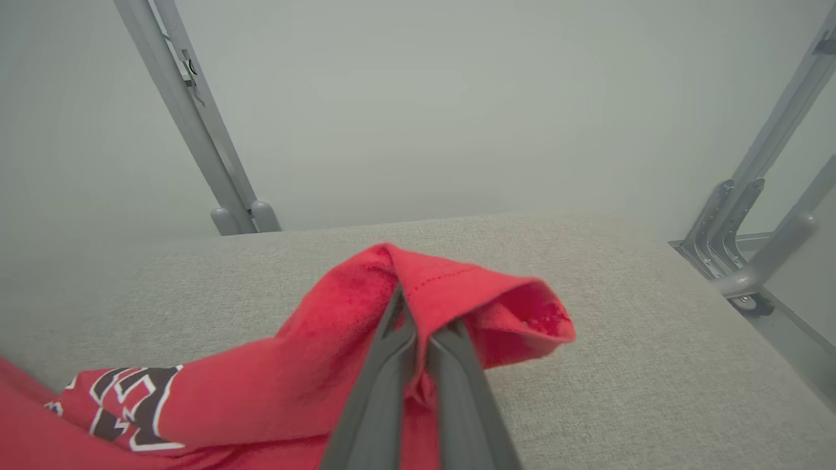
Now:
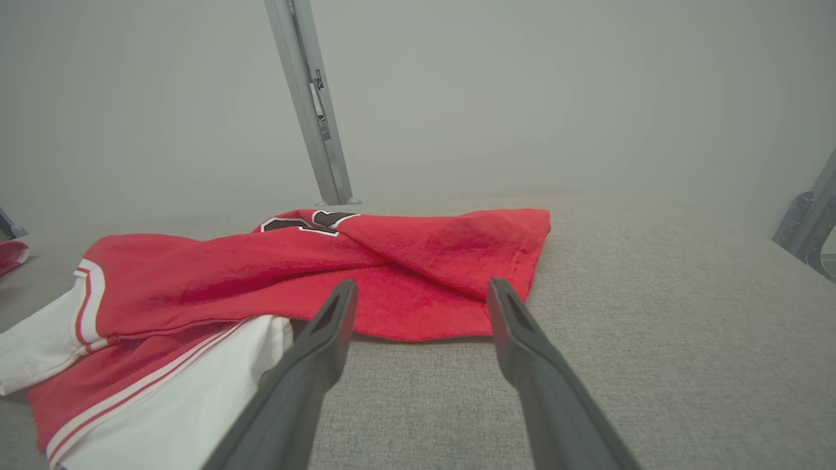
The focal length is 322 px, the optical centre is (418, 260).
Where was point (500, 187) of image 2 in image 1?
[427, 183]
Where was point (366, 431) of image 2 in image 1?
out of view
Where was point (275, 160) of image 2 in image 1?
[152, 161]
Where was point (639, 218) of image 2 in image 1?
[564, 261]
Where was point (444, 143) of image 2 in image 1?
[359, 136]
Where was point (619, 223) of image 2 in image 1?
[542, 272]
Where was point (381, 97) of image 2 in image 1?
[275, 82]
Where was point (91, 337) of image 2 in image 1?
out of view
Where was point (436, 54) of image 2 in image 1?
[337, 30]
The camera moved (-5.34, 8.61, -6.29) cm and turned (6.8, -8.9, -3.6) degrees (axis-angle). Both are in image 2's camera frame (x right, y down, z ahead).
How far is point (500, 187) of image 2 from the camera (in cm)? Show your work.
Match in image 1: (427, 183)
Lens distortion: small
With the camera's turn undone = (427, 183) rotated by (-6.8, 8.9, 3.6) degrees = (481, 224)
Parallax in y = 224 − 187 = 37 px
Pixels from centre = 224 − 260 = -36 px
Depth = (focal length × move down − pixels from centre × move ahead) / parallax = (322 × 8.61 − (-36) × (-6.29)) / 37 = (2772.42 − 226.44) / 37 = 2545.98 / 37 = 68.8 cm
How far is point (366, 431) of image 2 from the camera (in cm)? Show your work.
Match in image 1: out of view, so can't triangulate
Estimated depth ≈ 16.0 cm
